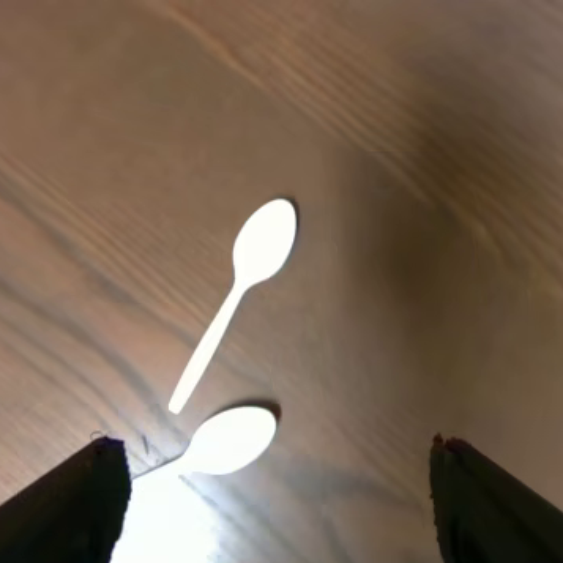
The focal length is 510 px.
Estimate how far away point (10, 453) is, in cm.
35.8
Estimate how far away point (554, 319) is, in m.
0.375
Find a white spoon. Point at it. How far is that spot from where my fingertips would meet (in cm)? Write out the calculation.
Where the fingertips would meet: at (268, 465), depth ≈ 9.5 cm
White spoon: at (264, 242), depth ≈ 37.4 cm
Ahead = object depth − fingertip depth = 37.4 − 9.5 = 27.9 cm
Right of the fingertips ≈ -0.6 cm
Down from the fingertips ≈ -6.4 cm
Distance = √(ahead² + right² + down²) = √(27.9² + (-0.6)² + (-6.4)²) = 28.6 cm
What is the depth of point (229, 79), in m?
0.401
